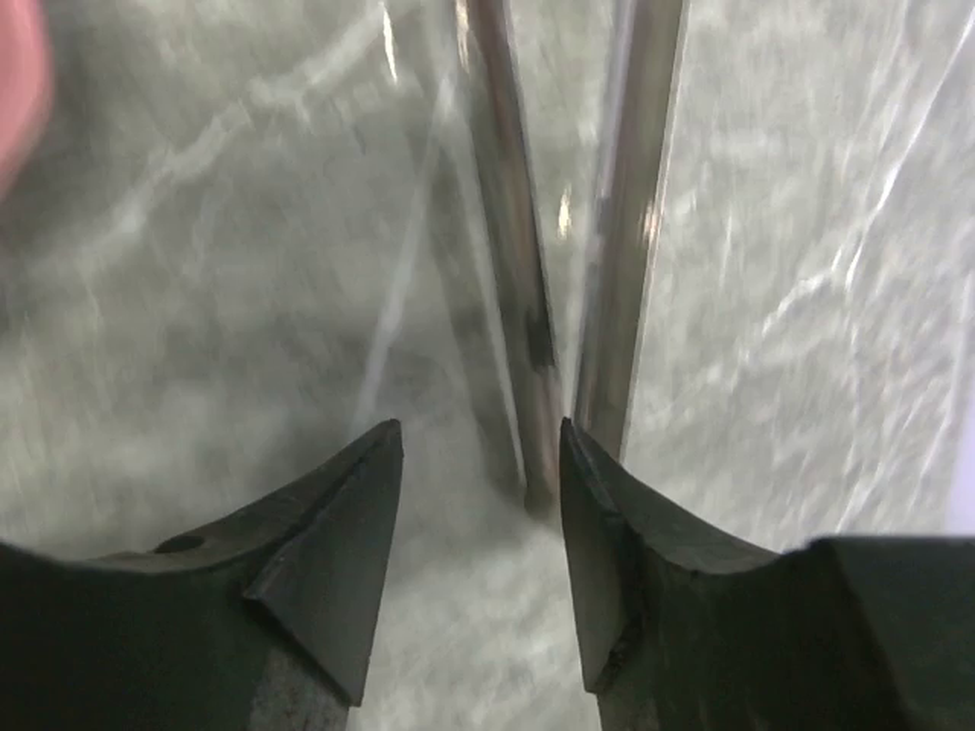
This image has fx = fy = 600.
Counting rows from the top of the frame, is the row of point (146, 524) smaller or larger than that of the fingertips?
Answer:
larger
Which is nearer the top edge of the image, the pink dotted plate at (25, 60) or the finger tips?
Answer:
the pink dotted plate at (25, 60)
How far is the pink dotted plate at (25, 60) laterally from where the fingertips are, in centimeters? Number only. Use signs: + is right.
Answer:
-6.1
